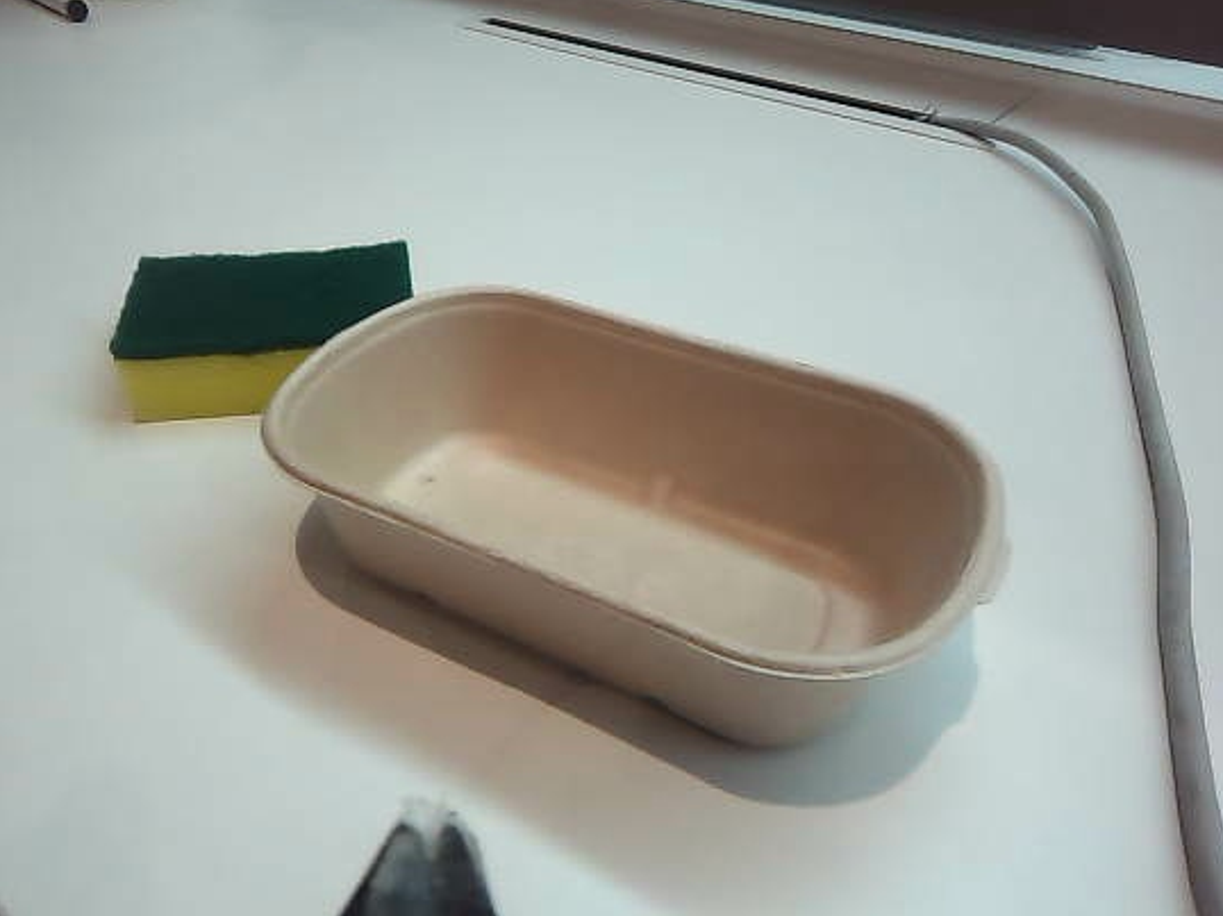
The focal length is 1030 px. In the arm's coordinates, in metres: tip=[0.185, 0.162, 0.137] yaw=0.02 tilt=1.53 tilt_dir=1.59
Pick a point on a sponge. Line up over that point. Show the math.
Sponge: pixel (214, 330)
Spot straight below the gripper: below the picture
Error right in the picture ≈ -0.105 m
Error up in the picture ≈ 0.257 m
Picture right, in the arm's axes = (cos(yaw), sin(yaw)) = (cos(0.02), sin(0.02)) = (1.000, 0.020)
Picture up, in the arm's axes = (-sin(yaw), cos(yaw)) = (-0.020, 1.000)
Move = error right × picture right + error up × picture up = -0.105 × (1.000, 0.020) + 0.257 × (-0.020, 1.000) = (-0.110, 0.255) m
New position = tip + move = (0.185, 0.162) + (-0.110, 0.255) = (0.075, 0.417) m
Distance to move = √((-0.110)² + 0.255²) = 0.278 m
Lined up before the move (within 0.02 m)? 0.278 ≥ 0.02, so no
